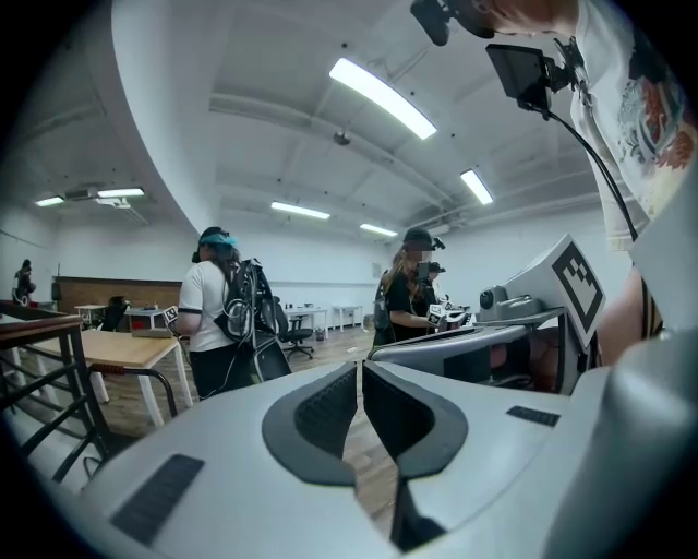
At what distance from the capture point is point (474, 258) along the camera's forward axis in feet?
12.92

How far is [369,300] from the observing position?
19.585 feet

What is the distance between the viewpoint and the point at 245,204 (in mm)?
3529

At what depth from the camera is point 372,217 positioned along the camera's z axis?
14.747 ft

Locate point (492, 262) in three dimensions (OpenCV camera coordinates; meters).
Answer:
(3.507, -0.431, 3.569)

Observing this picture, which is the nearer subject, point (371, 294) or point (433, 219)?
point (433, 219)

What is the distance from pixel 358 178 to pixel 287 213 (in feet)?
6.93

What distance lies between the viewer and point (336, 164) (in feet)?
9.17

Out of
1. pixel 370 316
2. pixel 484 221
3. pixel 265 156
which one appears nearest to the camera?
pixel 265 156

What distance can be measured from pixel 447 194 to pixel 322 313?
15.669 feet

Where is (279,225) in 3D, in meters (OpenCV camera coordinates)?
(-2.203, -1.550, 4.396)

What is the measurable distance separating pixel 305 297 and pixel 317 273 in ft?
2.66

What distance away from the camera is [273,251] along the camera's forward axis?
427.7 centimetres

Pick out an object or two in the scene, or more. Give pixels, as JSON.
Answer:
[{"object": "white ceiling", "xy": [273, 66]}]

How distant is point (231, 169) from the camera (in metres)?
2.50

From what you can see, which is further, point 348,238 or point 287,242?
point 348,238

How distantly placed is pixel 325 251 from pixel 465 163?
432.0 centimetres

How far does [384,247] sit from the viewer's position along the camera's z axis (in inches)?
254.17
